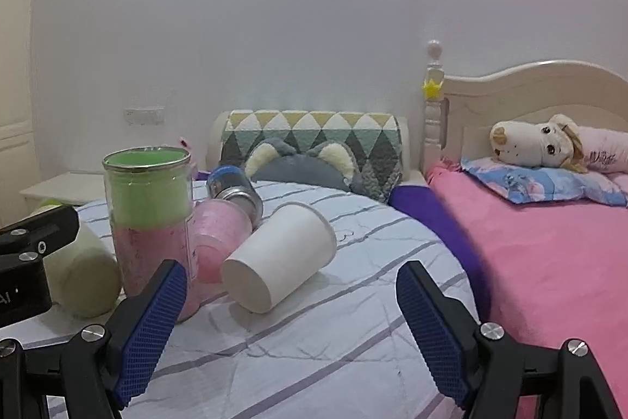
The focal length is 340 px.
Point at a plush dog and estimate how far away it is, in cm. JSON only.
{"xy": [557, 143], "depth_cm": 95.0}
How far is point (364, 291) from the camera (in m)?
0.281
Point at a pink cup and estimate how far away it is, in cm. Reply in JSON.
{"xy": [221, 226], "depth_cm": 31.0}
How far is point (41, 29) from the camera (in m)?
1.454
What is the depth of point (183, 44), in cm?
135.2
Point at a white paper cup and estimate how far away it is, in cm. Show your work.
Location: (294, 243)
Endpoints: (236, 302), (322, 216)
Apparent size = √((322 − 236)² + (302 − 216)²) = 122 px
Real size ≈ 10.4 cm
Depth = focal length × real size / apparent size = 340 × 10.4 / 122 = 29.0 cm
